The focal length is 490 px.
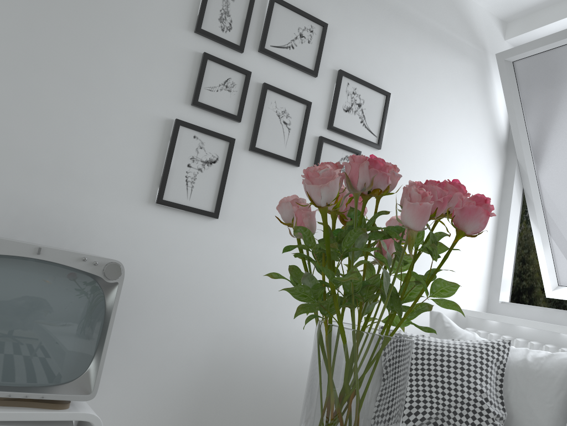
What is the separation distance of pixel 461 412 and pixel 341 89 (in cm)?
131

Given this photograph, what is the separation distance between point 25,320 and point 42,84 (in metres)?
0.77

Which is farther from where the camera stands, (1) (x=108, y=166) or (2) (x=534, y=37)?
(2) (x=534, y=37)

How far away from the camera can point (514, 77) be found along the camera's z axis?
2.51 meters

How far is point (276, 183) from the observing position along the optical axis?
6.34 feet

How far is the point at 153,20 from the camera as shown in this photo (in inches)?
67.1

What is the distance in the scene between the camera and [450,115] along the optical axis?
2442 millimetres

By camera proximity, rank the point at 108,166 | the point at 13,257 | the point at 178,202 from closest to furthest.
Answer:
the point at 13,257 → the point at 108,166 → the point at 178,202

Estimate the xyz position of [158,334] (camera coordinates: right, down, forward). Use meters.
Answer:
(-0.43, 0.41, 1.68)

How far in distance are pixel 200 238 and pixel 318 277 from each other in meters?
0.53

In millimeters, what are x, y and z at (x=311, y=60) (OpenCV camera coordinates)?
(115, -625, 2019)

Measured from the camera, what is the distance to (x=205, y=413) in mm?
1758

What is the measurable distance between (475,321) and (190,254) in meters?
1.49

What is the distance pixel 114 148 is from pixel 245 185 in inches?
19.3

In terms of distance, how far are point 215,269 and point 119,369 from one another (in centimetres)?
46

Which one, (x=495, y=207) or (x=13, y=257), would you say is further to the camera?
(x=495, y=207)

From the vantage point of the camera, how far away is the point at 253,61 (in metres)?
1.90

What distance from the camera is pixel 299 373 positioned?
1.96m

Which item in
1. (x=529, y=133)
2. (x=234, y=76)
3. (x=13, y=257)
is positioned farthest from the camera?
(x=529, y=133)

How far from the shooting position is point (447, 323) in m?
1.89

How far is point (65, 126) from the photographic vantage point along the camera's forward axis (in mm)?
1553

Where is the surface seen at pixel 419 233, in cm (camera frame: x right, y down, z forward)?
(22, 3, 79)

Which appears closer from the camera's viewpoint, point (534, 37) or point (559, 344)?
point (559, 344)
